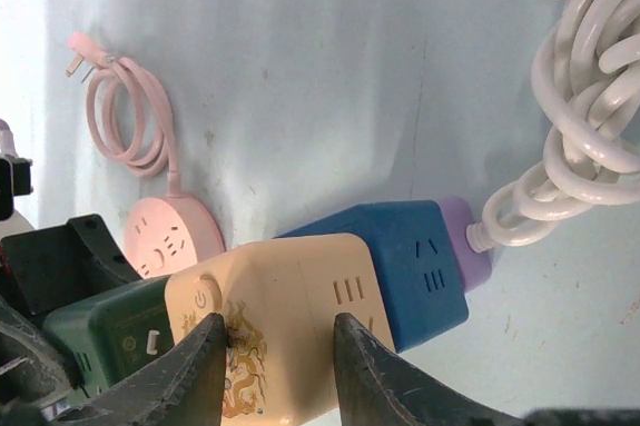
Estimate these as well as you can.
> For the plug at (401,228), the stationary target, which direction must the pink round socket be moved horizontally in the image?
Right
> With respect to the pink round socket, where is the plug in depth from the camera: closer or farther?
Closer
